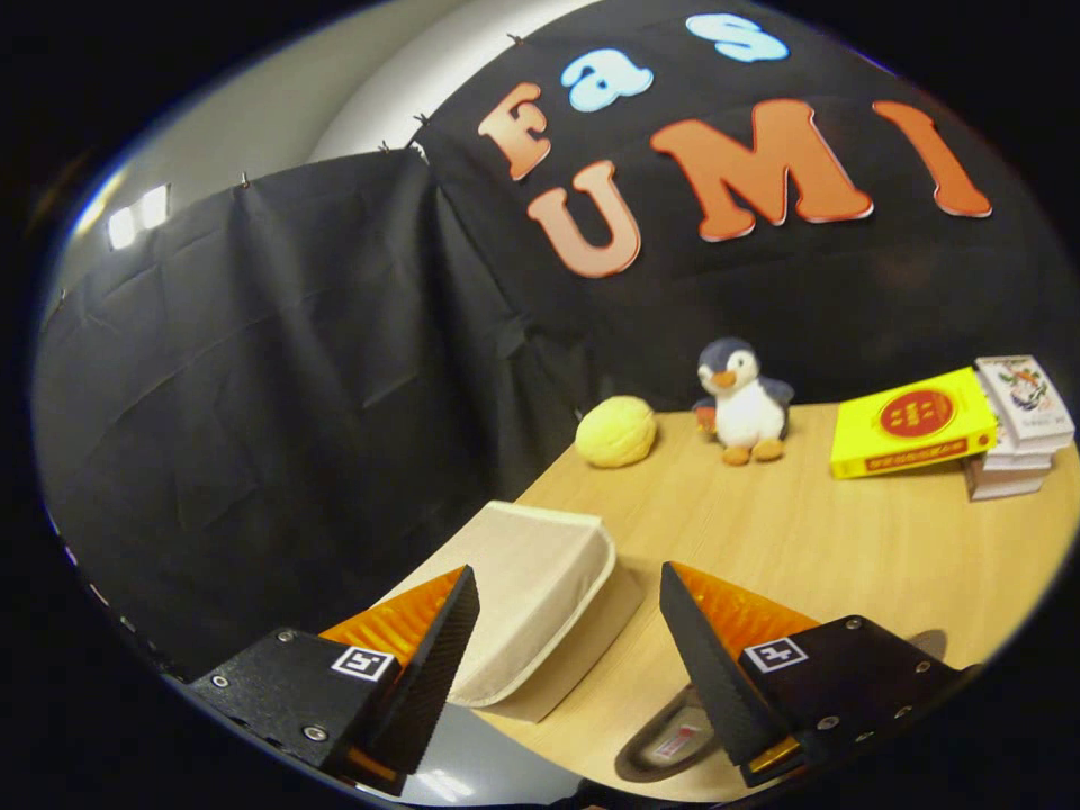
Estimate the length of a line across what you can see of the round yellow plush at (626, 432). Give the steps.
Real span ~ 16.0 cm
Opposite edges: (576, 432), (655, 432)
Apparent span = 655 - 576 = 79 px
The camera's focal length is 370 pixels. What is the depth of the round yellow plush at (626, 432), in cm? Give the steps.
Depth = focal length * real span / apparent span = 370 * 16.0 / 79 = 74.9 cm
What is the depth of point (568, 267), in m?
0.943
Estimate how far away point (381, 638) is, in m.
0.079
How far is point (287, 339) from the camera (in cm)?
71.4
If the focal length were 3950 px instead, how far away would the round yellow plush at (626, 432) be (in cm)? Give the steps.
Depth = focal length * real span / apparent span = 3950 * 16.0 / 79 = 800.0 cm
